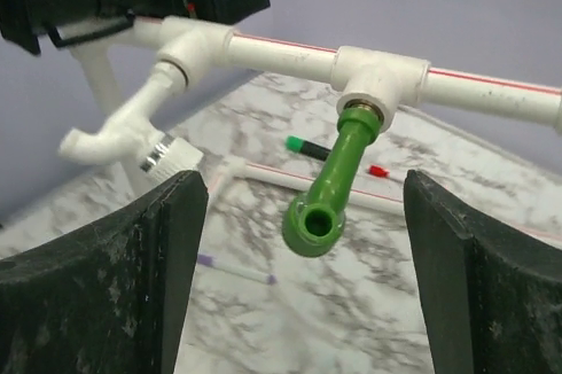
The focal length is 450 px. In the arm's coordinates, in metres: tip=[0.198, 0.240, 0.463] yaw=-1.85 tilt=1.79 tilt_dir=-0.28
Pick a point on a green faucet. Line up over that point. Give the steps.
Green faucet: at (312, 227)
Going straight down, the gripper lands: below the image
Gap right in the image ≈ 0.000 m
Gap up in the image ≈ 0.045 m
Image right, in the arm's axes = (cos(yaw), sin(yaw)) = (cos(-1.85), sin(-1.85)) = (-0.276, -0.961)
Image up, in the arm's axes = (-sin(yaw), cos(yaw)) = (0.961, -0.276)
Move = gap right × image right + gap up × image up = 0.000 × (-0.276, -0.961) + 0.045 × (0.961, -0.276) = (0.043, -0.012) m
New position = tip + move = (0.198, 0.240) + (0.043, -0.012) = (0.241, 0.228) m
Length of the move = √(0.043² + (-0.012)²) = 0.045 m
Lined up already (within 0.02 m)? 0.045 ≥ 0.02, so no
